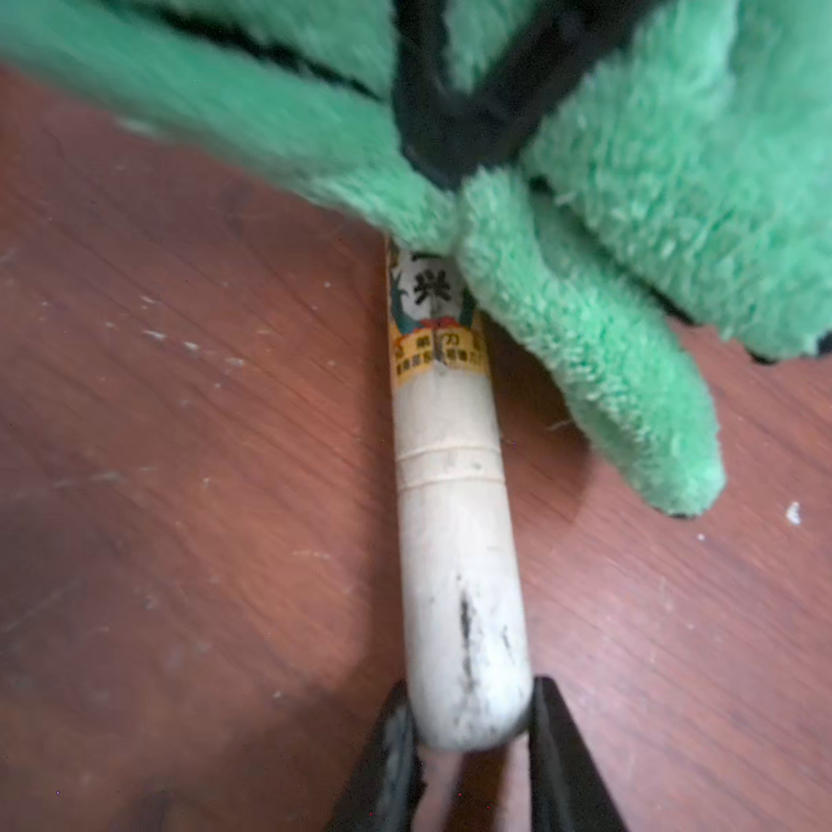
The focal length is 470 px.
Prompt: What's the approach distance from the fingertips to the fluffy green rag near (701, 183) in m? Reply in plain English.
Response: 0.007 metres in the pointing direction.

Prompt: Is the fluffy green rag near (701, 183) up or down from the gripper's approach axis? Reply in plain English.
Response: It's up in the gripper's frame.

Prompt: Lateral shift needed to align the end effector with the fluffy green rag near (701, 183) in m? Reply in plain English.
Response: Something like 0.030 metres to the right.

